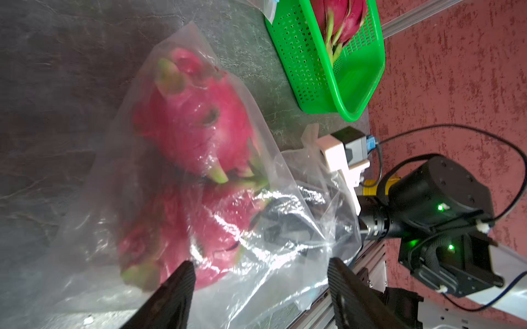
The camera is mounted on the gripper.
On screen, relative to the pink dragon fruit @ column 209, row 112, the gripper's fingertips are lower.
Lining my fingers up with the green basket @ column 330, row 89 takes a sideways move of 10.6 cm to the right.
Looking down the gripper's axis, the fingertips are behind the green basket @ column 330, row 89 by 24.0 cm.
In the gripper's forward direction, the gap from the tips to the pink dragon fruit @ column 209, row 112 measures 5.9 cm.
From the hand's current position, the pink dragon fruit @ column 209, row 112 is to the left.
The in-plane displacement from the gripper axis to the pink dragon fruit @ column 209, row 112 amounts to 3.4 cm to the left and 6.1 cm up.
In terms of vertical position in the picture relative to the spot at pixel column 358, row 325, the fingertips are further up.
